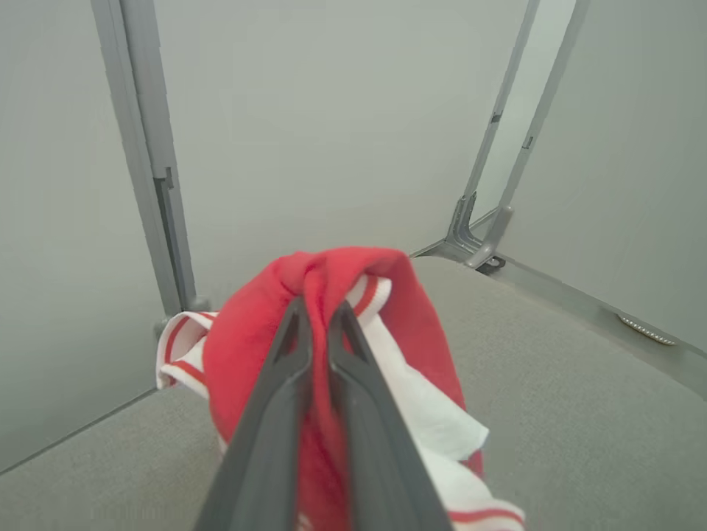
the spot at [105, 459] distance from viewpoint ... 31.1 centimeters
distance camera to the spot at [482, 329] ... 55.1 centimeters
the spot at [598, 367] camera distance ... 51.2 centimeters
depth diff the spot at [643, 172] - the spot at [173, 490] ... 41.3 centimeters
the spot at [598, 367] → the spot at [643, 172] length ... 42.3 centimeters
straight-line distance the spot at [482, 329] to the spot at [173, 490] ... 44.6 centimeters
